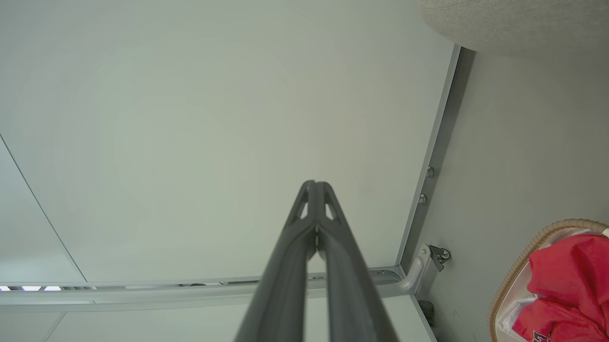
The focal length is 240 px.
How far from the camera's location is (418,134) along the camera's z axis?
2.235 ft

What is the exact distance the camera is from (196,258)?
0.827m

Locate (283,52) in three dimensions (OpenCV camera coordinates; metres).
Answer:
(-0.049, -0.280, 0.564)

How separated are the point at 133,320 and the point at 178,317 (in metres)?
0.129

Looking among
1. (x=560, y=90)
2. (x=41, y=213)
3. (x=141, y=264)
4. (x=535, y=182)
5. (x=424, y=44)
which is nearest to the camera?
(x=560, y=90)

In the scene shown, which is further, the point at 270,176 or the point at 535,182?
the point at 270,176

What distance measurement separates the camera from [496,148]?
0.553 m

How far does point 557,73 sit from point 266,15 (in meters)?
0.584

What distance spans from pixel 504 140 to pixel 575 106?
154mm

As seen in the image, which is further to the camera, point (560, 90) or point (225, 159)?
point (225, 159)

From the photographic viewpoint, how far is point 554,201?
0.423 metres

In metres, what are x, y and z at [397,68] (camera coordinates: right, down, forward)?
(0.232, -0.257, 0.592)

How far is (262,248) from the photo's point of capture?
0.836m

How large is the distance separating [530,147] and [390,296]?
599 mm

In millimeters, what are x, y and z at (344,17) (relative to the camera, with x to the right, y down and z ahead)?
(90, -347, 535)

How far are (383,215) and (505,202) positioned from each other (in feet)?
1.144

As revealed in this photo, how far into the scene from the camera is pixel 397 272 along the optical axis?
92.0 centimetres

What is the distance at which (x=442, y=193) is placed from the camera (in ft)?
2.492

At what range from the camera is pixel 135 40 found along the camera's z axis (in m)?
0.522

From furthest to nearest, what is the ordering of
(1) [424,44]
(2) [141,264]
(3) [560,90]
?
(2) [141,264] → (1) [424,44] → (3) [560,90]

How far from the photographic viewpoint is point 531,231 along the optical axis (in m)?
0.470

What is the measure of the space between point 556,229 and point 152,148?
2.672ft

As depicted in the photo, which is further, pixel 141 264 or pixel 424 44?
pixel 141 264
